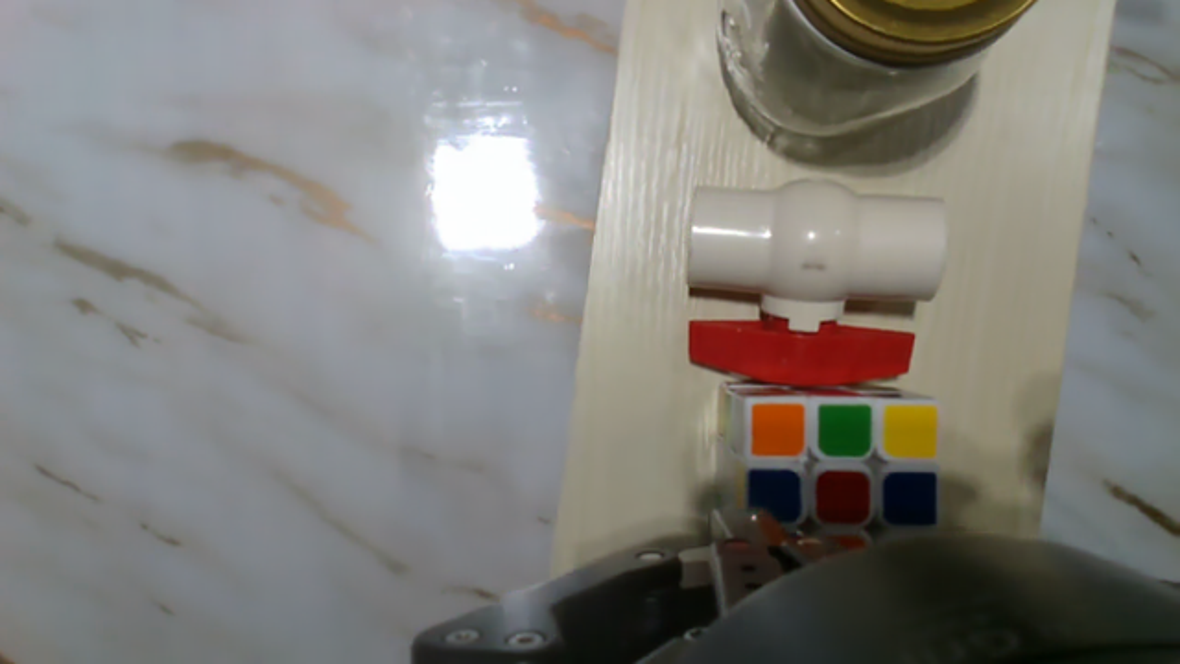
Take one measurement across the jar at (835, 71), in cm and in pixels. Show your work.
True size ~ 7.5 cm
Endpoints: (723, 71), (976, 71)
Apparent size = 976 - 723 = 253 px
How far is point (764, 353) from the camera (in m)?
0.27
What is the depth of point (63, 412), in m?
0.42
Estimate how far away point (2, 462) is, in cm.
41.7
